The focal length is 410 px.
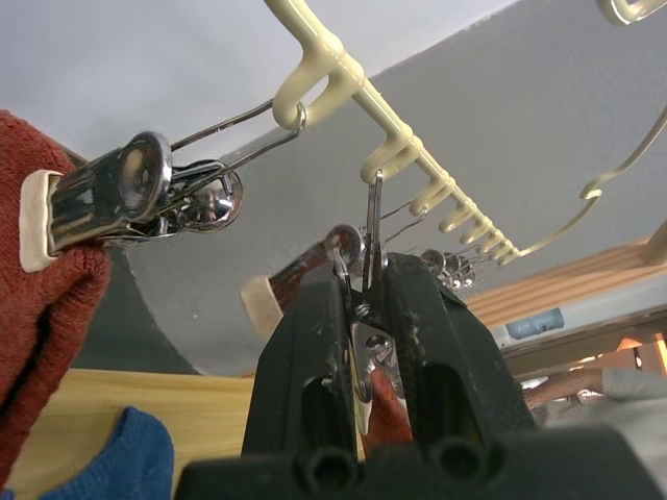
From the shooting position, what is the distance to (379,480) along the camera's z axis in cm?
4.9

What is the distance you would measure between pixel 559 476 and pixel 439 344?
25 mm

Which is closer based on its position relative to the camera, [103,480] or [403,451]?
[403,451]

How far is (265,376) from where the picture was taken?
0.07 meters

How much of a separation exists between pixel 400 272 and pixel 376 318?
0.74 inches

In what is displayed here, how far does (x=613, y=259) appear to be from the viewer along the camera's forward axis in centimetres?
46.2

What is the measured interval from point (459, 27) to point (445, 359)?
977 millimetres

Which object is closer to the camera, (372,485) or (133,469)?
(372,485)

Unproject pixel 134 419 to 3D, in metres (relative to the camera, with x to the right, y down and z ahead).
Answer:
(-0.146, 0.121, 0.294)

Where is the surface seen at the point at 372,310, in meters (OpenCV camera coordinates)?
(0.009, 0.015, 0.104)

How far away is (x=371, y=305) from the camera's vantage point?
10.5 centimetres

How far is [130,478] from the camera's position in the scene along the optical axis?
10.90 inches

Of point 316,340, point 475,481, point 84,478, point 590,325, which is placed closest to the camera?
point 475,481

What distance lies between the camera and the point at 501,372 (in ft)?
0.21

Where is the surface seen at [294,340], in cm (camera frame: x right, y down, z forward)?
(-0.7, 1.6, 7.2)

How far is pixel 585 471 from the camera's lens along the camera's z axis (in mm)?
45

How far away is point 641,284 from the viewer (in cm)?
42.3

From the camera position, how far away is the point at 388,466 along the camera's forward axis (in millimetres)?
51

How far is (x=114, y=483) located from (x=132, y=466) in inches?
0.56

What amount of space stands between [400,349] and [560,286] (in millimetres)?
463

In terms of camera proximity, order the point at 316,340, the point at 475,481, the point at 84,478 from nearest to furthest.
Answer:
the point at 475,481, the point at 316,340, the point at 84,478

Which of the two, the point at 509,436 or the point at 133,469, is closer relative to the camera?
the point at 509,436
